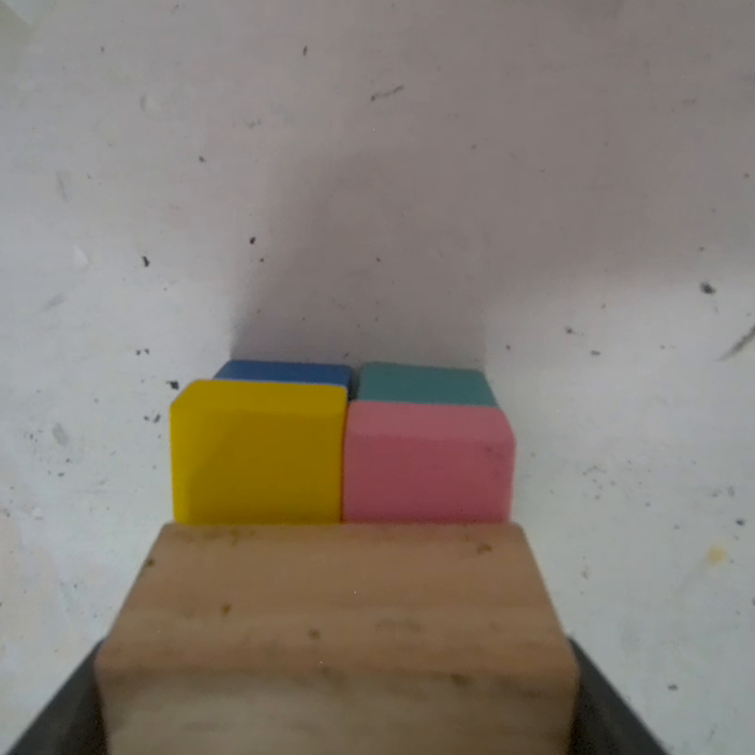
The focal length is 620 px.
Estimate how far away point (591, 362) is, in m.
0.144
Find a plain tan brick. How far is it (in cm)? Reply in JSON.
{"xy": [337, 644], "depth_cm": 8.0}
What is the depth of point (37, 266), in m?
0.150
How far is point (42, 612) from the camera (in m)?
0.171
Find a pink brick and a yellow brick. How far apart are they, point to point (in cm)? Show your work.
Pink brick: at (425, 461), depth ≈ 10.4 cm
Yellow brick: at (253, 449), depth ≈ 10.7 cm
Gap across the image ≈ 2.9 cm
Depth gap = 10.7 − 10.4 = 0.3 cm
Distance = √(gap across the image² + depth gap²) = √(2.9² + 0.3²) = 2.9 cm
